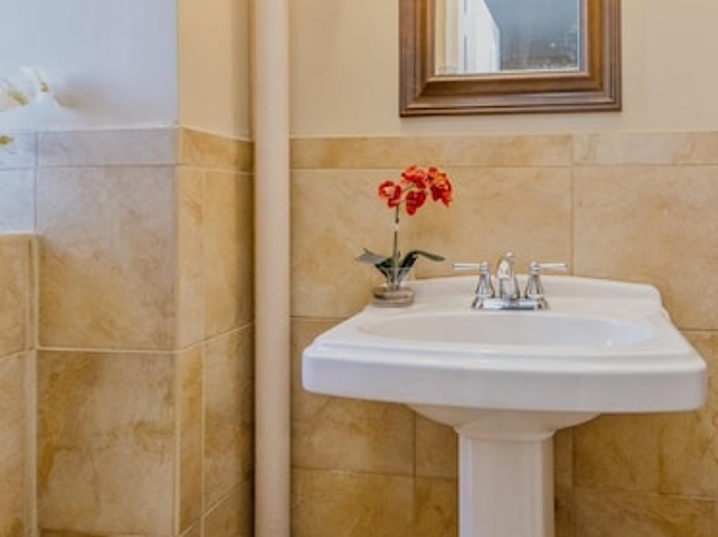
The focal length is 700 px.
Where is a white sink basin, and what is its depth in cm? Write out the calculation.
Position in the image: (516, 353)
Edge pixels: (305, 353), (701, 360)
Apparent span = sqrt((701 - 305)^2 + (360 - 353)^2) = 396 px
Physical span ≈ 53.1 cm
Depth = focal length * physical span / apparent span = 700 * 53.1 / 396 = 93.9 cm
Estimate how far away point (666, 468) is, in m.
1.251
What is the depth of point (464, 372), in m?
0.903
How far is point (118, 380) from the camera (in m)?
1.126
